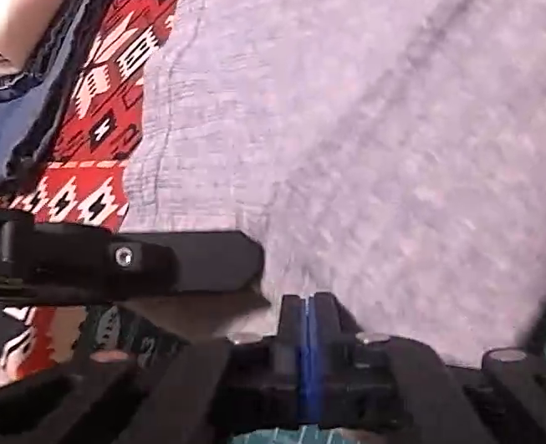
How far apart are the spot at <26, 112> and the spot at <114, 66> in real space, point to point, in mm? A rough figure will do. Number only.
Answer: 74
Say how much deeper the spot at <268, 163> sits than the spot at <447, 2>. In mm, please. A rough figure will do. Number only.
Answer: 29
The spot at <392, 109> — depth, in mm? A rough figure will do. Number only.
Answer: 165
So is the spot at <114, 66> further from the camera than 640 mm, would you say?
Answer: nope
